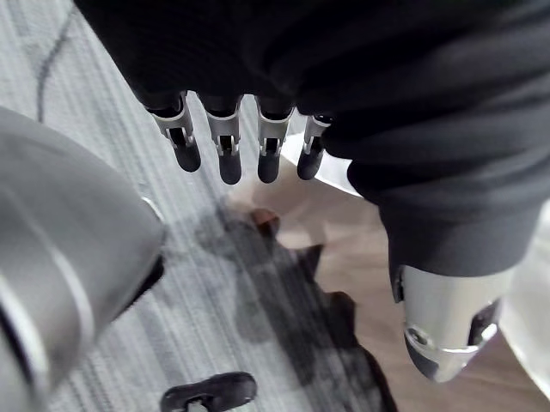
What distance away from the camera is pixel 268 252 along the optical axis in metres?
0.57

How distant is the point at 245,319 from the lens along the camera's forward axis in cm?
53.9

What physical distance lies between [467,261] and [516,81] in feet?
0.13

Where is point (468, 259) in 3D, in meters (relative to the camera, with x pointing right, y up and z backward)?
(0.047, -0.011, -0.064)

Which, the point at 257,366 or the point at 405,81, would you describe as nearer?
the point at 405,81

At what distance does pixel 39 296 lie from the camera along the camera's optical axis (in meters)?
0.17

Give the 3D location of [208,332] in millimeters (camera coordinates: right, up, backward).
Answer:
(-144, -237, -517)

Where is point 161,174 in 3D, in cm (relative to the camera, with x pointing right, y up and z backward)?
(-24.0, 7.9, -52.5)

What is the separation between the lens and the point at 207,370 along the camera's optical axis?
507 millimetres

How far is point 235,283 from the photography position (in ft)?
1.78

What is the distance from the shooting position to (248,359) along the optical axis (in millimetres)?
530

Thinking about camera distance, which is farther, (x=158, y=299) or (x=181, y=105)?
(x=158, y=299)

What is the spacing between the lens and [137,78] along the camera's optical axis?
0.08 meters

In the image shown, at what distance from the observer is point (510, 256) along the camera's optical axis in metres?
0.06

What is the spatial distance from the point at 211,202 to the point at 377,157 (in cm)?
51.7

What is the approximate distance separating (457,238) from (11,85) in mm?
714

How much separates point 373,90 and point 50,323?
8.97 inches

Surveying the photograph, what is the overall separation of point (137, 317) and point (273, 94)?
53.5 cm

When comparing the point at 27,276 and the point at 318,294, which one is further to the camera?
the point at 318,294

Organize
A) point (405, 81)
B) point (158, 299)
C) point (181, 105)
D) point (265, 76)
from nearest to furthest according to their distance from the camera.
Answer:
point (405, 81) → point (265, 76) → point (181, 105) → point (158, 299)

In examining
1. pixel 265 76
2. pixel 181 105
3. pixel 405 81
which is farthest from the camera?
pixel 181 105

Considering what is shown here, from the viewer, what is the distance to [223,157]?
0.577 feet

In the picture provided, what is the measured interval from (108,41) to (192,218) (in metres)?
0.49
